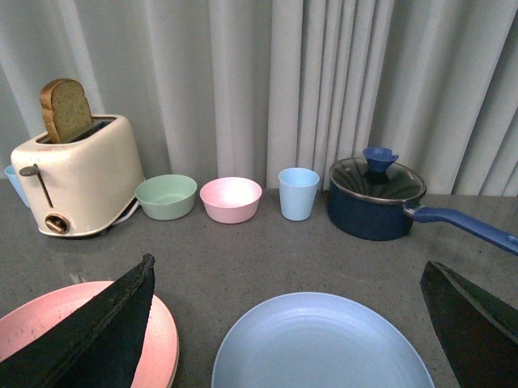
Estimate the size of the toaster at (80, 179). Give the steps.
Actual size ≈ 20.9 cm
Edge pixels: (27, 198), (139, 159)
Size in the image = sqrt((139 - 27)^2 + (198 - 159)^2) = 119 px
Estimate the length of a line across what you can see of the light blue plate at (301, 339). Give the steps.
Actual size ≈ 20.5 cm
Edge pixels: (223, 340), (406, 340)
Size in the image = 406 - 223 = 183 px
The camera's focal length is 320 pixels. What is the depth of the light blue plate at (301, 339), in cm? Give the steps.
Depth = focal length * actual size / size in the image = 320 * 20.5 / 183 = 35.8 cm
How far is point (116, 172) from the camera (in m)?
0.578
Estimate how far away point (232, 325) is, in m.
0.403
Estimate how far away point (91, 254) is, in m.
0.516
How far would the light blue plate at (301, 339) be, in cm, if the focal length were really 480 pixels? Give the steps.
Depth = focal length * actual size / size in the image = 480 * 20.5 / 183 = 53.8 cm
